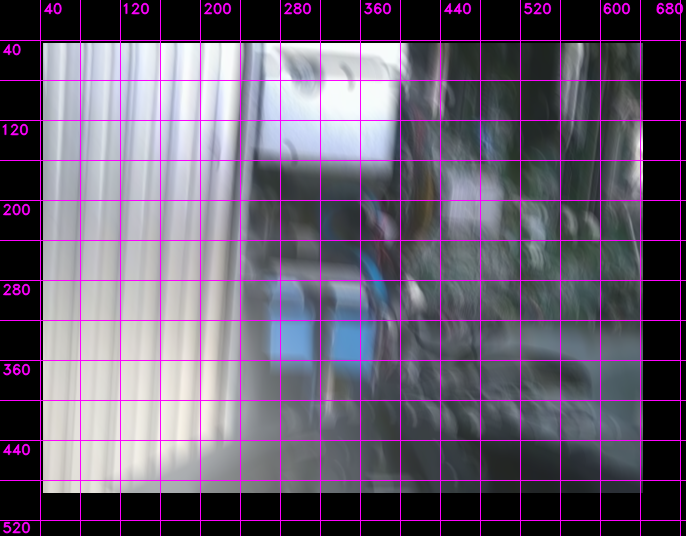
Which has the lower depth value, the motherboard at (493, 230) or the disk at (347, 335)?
the disk
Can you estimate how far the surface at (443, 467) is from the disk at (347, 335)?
4.2 inches
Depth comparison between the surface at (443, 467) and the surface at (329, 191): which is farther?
the surface at (329, 191)
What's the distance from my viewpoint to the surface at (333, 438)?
3.8 inches
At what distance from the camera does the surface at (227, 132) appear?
13.1 inches
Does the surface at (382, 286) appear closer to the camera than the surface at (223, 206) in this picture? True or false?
true
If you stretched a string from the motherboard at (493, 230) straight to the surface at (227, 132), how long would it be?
9.8 inches
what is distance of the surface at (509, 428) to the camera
4.0 inches
